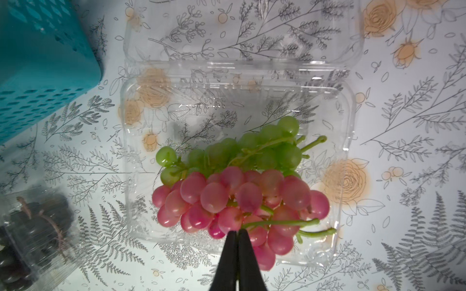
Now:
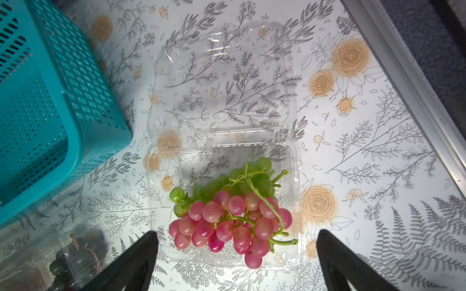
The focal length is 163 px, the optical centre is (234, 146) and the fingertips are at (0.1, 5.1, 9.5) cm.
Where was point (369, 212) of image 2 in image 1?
[407, 196]
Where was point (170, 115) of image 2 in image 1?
[157, 47]
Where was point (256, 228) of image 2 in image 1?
[274, 218]
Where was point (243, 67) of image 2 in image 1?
out of view
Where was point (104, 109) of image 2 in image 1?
[58, 20]
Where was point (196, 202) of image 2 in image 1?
[192, 172]
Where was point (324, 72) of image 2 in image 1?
[387, 0]
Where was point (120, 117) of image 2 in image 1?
[82, 40]
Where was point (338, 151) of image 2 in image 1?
[383, 116]
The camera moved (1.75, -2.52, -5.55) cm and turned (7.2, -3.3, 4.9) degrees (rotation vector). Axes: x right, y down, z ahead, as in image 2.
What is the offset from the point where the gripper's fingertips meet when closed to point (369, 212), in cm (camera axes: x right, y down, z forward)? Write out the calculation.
In image 1: (407, 196)
Lens distortion: small
Corrected for the turn = (407, 196) rotated by (-7.2, 3.3, -4.9) degrees = (442, 206)
Parallax in x = 442 - 369 = 73 px
Pixels from centre = 442 - 234 = 208 px
Depth = (focal length * move right - pixels from centre * move ahead) / parallax = (163 * 1.75 - 208 * (-5.55)) / 73 = (285.25 - (-1154.4)) / 73 = 1439.65 / 73 = 19.7 cm
Right of the camera: about 16.2 cm
Down from the camera: about 7.4 cm
From the fingertips = (right, down, depth) - fingertips = (16.2, 7.4, 19.7) - (0.1, 5.1, 9.5) = (16.1, 2.3, 10.2) cm
Between the fingers? no
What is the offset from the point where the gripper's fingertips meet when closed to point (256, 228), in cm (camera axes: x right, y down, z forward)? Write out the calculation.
In image 1: (274, 218)
Lens distortion: small
Corrected for the turn = (274, 218) rotated by (-7.2, 3.3, -4.9) degrees = (295, 241)
Parallax in x = 295 - 256 = 39 px
Pixels from centre = 295 - 234 = 61 px
Depth = (focal length * move right - pixels from centre * move ahead) / parallax = (163 * 1.75 - 61 * (-5.55)) / 39 = (285.25 - (-338.55)) / 39 = 623.8 / 39 = 16.0 cm
Right of the camera: about 2.1 cm
Down from the camera: about 7.5 cm
From the fingertips = (right, down, depth) - fingertips = (2.1, 7.5, 16.0) - (0.1, 5.1, 9.5) = (2.0, 2.4, 6.5) cm
Between the fingers? no
